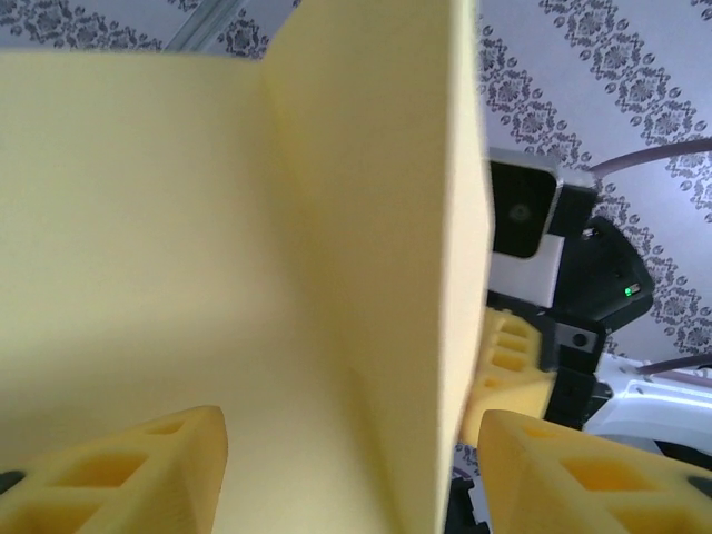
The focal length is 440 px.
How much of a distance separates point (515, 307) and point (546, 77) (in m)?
0.488

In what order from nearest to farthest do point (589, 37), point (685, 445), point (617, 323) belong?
point (617, 323) → point (685, 445) → point (589, 37)

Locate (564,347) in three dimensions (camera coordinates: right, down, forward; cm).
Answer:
(9.9, 3.5, 19.9)

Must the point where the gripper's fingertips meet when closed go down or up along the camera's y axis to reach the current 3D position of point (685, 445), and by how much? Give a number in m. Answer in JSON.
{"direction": "down", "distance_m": 0.111}

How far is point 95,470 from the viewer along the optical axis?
0.071 metres

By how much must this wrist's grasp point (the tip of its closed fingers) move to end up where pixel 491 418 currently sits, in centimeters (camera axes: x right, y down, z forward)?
(2.8, -0.5, -0.7)

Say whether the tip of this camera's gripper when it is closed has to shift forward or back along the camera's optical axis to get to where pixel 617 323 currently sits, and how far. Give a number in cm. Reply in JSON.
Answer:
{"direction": "forward", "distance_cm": 18.5}

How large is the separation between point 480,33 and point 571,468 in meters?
0.622

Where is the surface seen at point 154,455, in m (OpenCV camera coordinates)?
(-0.031, 0.030, 0.070)

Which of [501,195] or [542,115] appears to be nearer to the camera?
[501,195]

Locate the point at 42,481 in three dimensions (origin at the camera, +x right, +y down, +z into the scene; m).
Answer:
(-0.044, 0.030, 0.062)

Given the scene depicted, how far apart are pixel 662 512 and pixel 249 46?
82.7 centimetres

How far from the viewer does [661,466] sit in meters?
0.067

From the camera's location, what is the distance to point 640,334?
576 mm

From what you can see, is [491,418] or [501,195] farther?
[501,195]

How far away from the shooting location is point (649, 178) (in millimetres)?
542

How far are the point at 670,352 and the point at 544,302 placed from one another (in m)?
0.493

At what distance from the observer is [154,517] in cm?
6.3

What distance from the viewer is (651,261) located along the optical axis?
55.6 centimetres

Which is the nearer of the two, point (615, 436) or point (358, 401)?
point (358, 401)

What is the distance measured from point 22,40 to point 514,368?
706 millimetres

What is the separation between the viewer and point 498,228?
0.198m

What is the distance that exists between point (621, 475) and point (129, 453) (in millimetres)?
80

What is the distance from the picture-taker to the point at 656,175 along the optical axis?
1.767ft

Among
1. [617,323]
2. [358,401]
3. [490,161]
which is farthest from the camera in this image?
[617,323]

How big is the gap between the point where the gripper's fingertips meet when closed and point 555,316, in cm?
15.0

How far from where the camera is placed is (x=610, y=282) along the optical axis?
25.0 centimetres
